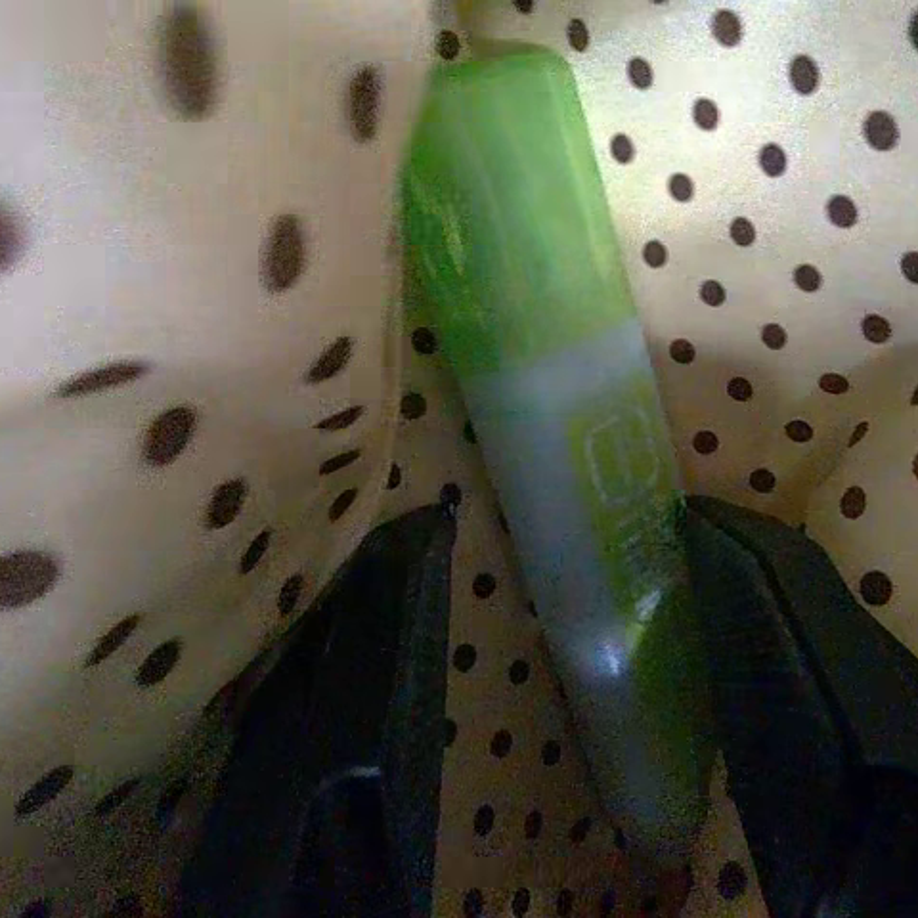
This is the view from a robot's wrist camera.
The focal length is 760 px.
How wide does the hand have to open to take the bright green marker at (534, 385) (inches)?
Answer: 0.9 inches.
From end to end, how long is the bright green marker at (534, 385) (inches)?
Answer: 4.1 inches.
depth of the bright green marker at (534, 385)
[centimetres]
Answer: 9.0 centimetres.
